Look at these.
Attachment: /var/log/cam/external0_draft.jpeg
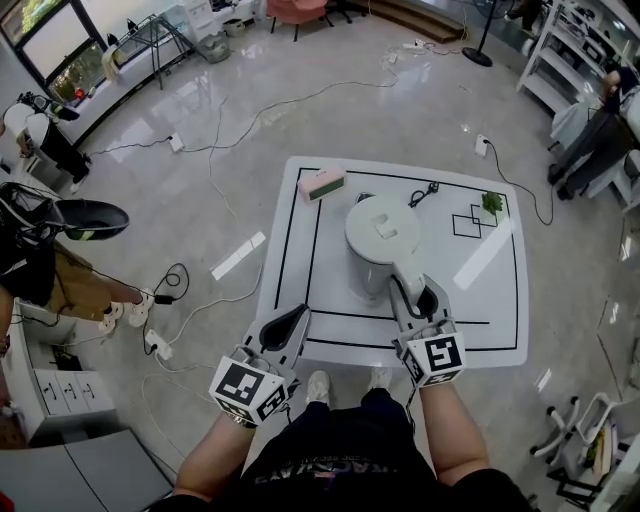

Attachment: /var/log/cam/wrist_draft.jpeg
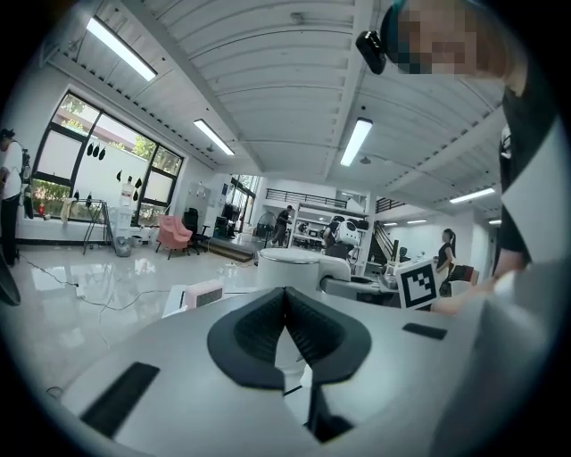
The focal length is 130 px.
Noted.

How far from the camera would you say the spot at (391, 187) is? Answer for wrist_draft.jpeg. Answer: 3.07 meters
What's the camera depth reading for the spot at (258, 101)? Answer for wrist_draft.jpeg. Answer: 1.57 meters
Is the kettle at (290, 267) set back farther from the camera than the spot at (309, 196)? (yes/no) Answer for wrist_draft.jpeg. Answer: no
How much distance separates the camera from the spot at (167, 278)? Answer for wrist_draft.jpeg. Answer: 1.57 meters
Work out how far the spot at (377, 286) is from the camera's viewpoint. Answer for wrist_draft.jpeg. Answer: 0.18 meters
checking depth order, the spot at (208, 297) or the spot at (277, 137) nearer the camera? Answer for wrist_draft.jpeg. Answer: the spot at (208, 297)
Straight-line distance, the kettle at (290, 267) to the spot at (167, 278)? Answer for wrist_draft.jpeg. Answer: 2.34 meters
